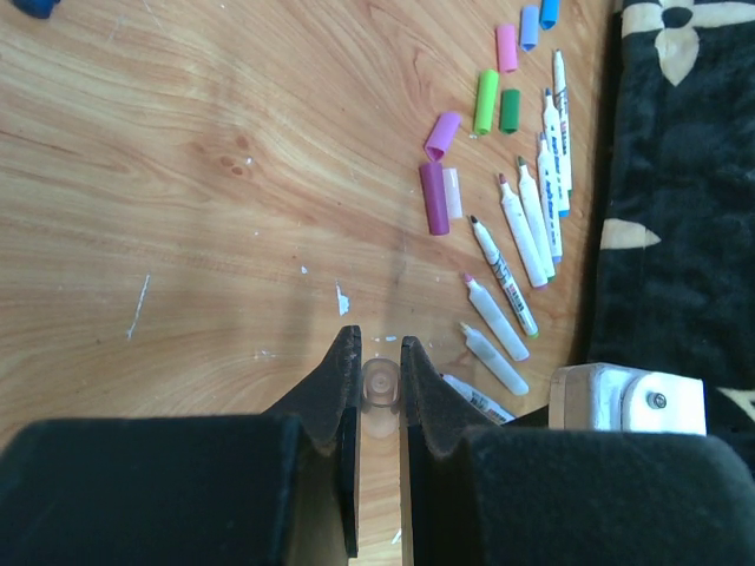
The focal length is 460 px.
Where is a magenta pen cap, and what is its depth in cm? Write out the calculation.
Location: (441, 136)
Opposite edges: (430, 158), (453, 113)
Span in pixels = √((453 − 430)² + (158 − 113)²) = 51 px
True span ≈ 3.1 cm
Depth = focal length × true span / span in pixels = 460 × 3.1 / 51 = 28.0 cm
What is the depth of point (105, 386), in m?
0.14
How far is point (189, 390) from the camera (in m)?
0.17
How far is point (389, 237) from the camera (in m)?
0.25
